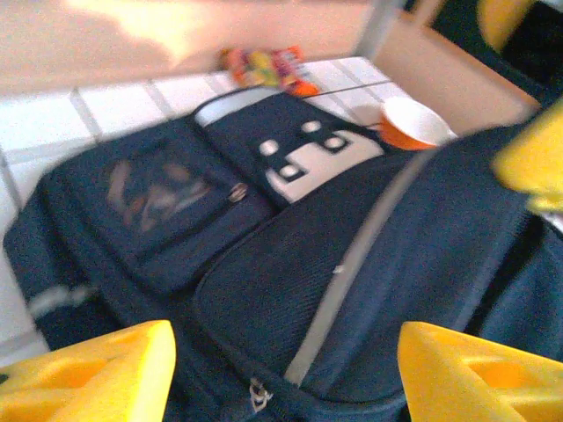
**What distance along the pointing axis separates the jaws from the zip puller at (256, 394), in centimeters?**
5.0 cm

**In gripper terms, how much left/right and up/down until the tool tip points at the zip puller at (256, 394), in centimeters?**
left: 1.4 cm, down: 9.2 cm

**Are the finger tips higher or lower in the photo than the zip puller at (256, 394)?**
higher

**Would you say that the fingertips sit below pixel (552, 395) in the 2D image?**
no

